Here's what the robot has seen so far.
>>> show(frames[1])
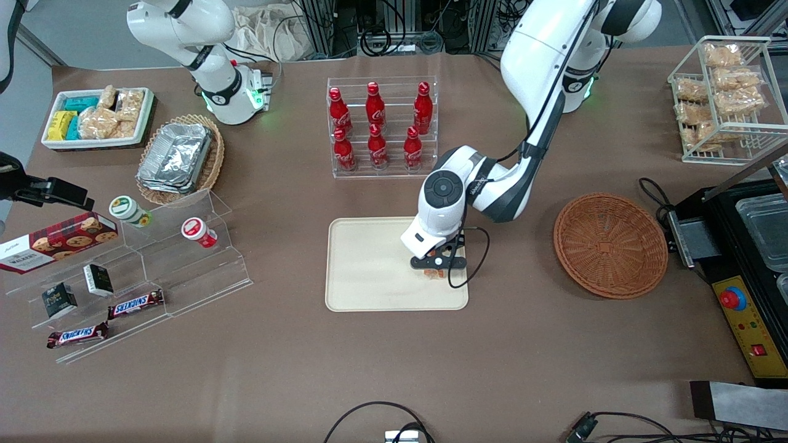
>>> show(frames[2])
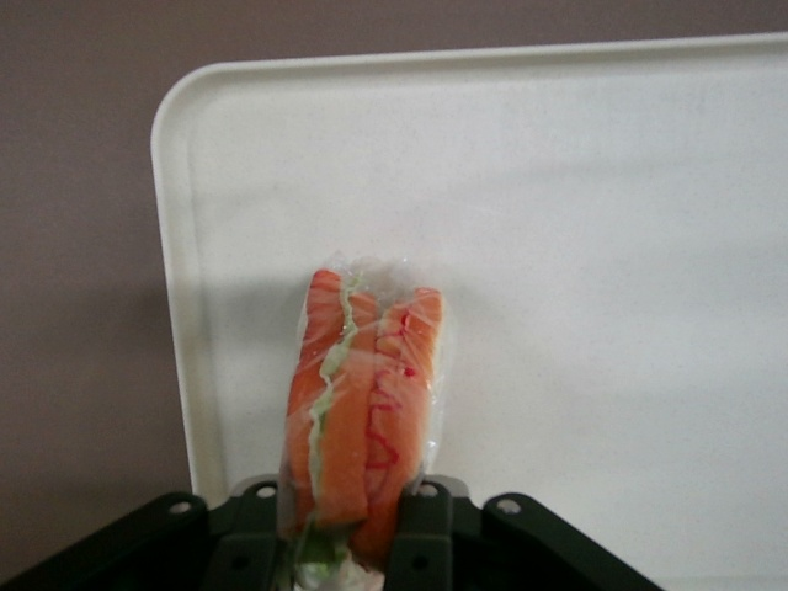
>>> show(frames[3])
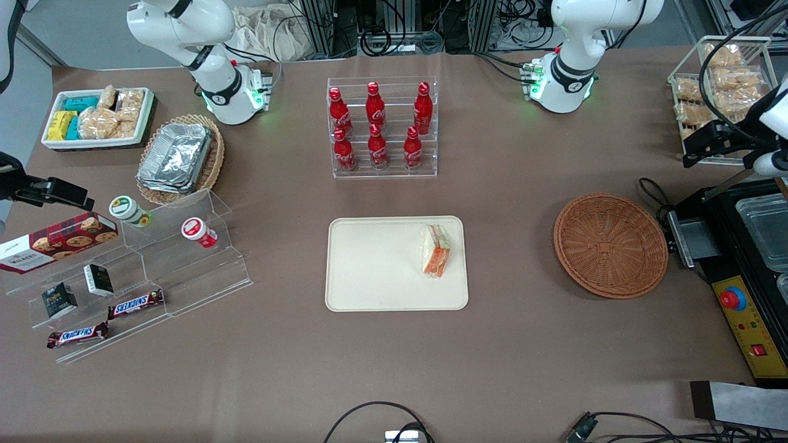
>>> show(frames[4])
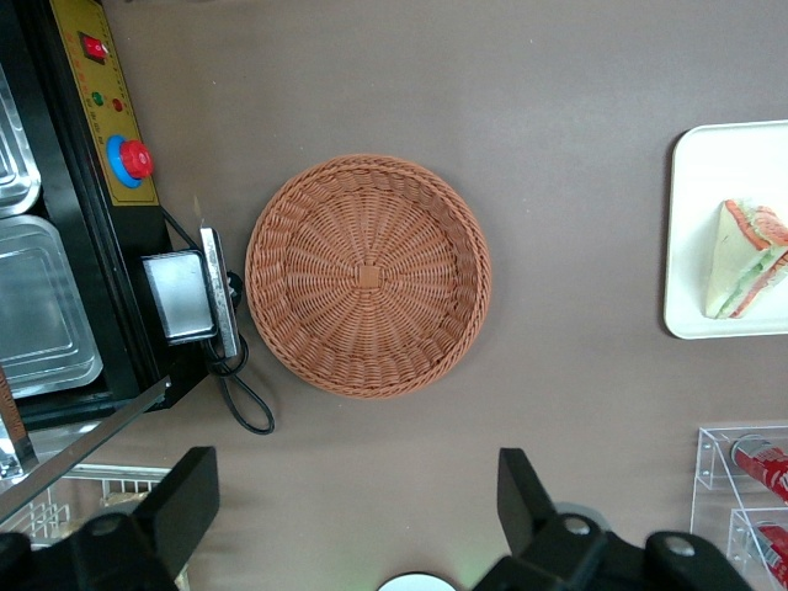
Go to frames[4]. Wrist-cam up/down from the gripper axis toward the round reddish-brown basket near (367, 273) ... up
